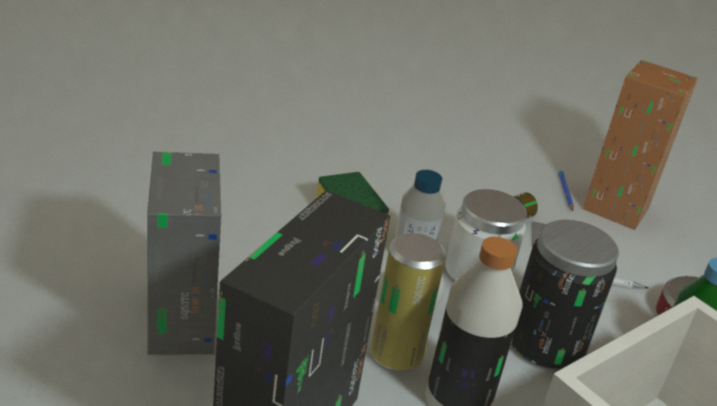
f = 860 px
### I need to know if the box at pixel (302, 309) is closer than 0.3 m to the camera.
no

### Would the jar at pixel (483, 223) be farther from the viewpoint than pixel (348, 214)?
yes

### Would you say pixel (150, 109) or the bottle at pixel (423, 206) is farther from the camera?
pixel (150, 109)

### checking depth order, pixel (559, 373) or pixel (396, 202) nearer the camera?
pixel (559, 373)

